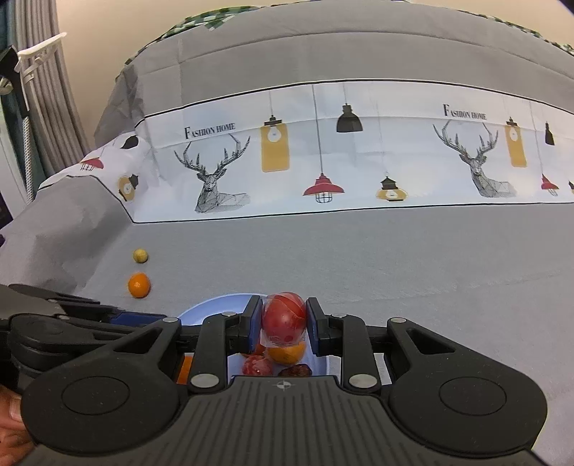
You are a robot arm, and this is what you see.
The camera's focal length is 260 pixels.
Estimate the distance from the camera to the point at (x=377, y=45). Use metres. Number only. 0.460
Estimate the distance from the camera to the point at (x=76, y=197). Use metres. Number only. 0.408
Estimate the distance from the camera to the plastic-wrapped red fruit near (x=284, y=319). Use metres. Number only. 0.127
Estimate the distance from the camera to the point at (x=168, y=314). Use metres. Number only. 0.344
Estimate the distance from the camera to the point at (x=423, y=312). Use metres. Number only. 0.286
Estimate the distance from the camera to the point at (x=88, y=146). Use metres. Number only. 0.847
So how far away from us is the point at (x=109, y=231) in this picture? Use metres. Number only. 0.474
